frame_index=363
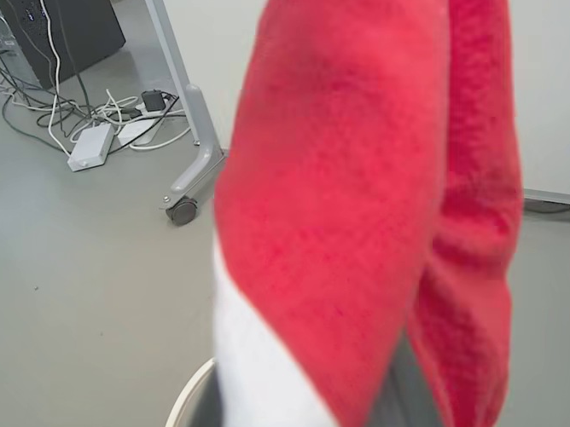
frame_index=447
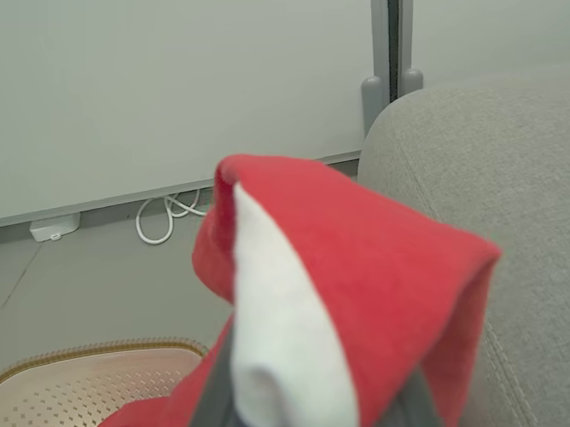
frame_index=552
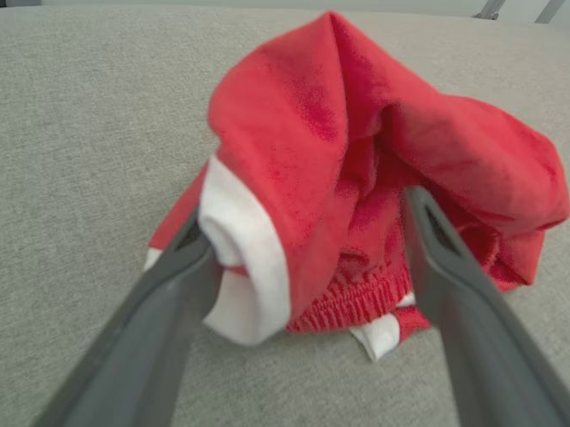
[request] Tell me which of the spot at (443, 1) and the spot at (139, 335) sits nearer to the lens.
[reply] the spot at (139, 335)
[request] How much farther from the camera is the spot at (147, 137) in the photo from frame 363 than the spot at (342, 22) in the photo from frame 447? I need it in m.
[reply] 0.60 m
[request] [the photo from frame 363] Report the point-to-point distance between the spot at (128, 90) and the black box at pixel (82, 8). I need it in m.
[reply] 0.55 m
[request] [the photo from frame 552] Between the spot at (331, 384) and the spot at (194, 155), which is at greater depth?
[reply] the spot at (194, 155)
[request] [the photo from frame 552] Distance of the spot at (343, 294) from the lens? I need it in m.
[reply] 0.16 m
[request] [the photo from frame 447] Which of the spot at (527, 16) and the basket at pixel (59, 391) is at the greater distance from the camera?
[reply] the spot at (527, 16)
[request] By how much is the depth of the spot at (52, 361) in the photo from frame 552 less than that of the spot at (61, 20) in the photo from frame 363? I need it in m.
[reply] 1.57 m
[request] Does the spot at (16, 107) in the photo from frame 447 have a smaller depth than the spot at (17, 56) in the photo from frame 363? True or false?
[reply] true
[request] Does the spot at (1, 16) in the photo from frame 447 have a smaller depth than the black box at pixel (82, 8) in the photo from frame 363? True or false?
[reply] true
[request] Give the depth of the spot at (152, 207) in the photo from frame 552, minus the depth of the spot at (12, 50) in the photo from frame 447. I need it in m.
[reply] -0.49 m
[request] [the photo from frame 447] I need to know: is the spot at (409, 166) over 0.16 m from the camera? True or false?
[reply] true
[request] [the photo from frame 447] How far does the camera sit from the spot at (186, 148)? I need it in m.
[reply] 0.84 m
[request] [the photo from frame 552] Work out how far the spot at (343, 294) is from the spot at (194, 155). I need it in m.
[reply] 0.11 m
